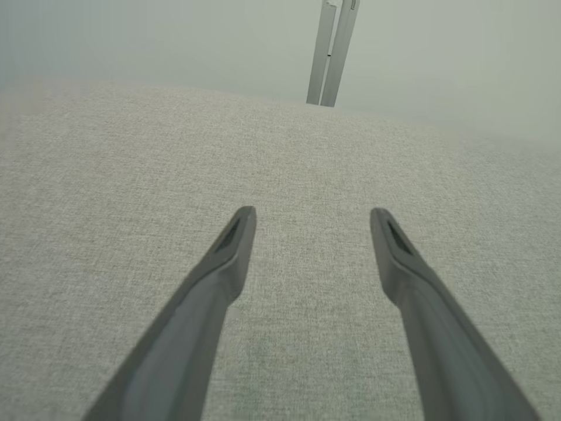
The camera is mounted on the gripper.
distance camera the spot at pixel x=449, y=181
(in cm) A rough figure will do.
28 cm
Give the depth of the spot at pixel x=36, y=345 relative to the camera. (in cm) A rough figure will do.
15 cm
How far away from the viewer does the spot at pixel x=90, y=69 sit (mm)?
694 mm
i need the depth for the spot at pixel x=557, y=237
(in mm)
235 mm
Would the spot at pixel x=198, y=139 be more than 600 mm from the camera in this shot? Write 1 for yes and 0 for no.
0
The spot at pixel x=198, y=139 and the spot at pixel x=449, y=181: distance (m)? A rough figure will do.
0.26 m
